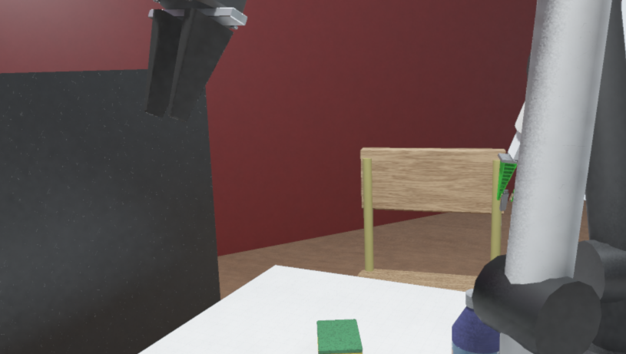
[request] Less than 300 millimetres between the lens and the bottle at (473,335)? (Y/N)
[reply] N
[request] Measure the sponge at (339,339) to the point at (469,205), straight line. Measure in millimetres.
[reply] 1013 millimetres
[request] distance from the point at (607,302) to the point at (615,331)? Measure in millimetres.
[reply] 42 millimetres
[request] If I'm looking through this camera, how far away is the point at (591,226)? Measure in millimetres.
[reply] 721 millimetres
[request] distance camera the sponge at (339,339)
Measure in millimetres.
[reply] 755 millimetres
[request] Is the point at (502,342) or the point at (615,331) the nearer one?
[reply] the point at (502,342)
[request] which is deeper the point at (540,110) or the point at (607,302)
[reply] the point at (607,302)
